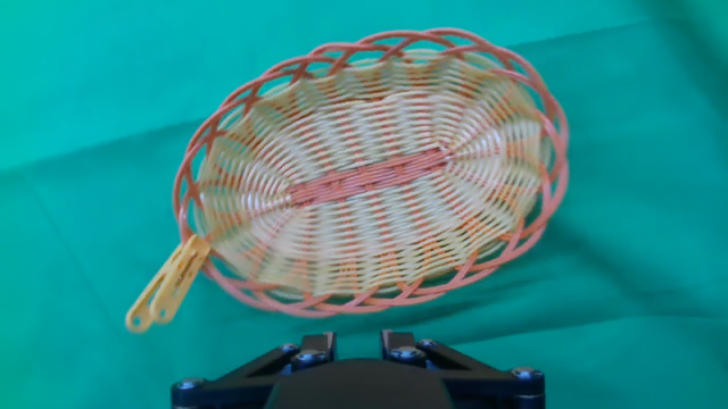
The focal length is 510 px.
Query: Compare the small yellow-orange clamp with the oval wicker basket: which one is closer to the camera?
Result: The small yellow-orange clamp
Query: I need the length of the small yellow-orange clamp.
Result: Roughly 5.7 centimetres
